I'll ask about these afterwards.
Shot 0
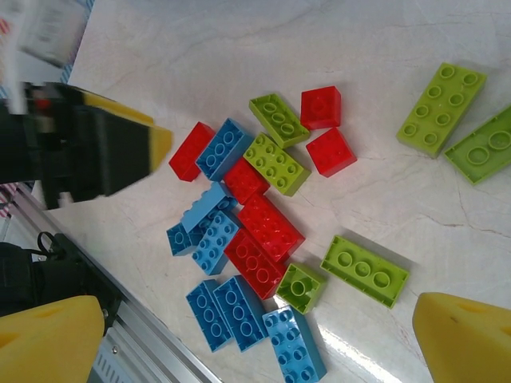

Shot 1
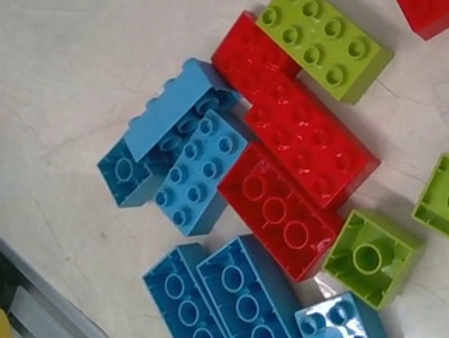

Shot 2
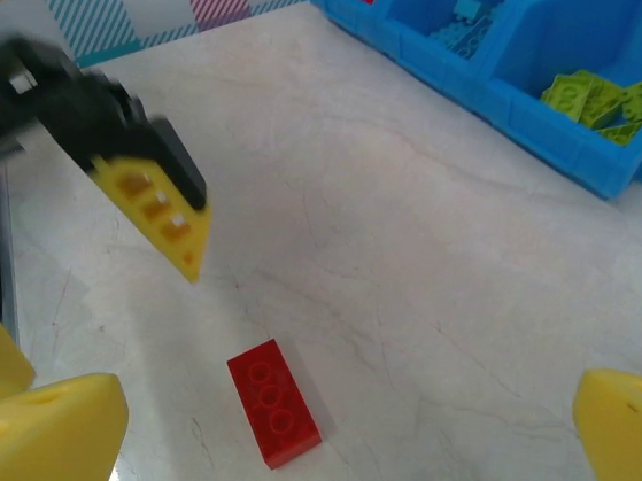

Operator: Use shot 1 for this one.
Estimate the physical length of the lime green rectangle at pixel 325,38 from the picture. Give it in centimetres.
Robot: 6.6 centimeters
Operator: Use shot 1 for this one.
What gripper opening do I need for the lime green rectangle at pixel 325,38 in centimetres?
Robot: 3.1 centimeters
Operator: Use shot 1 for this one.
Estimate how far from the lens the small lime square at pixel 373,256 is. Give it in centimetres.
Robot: 24.9 centimeters
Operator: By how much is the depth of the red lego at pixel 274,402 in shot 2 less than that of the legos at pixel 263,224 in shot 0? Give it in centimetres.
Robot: 4.5 centimeters
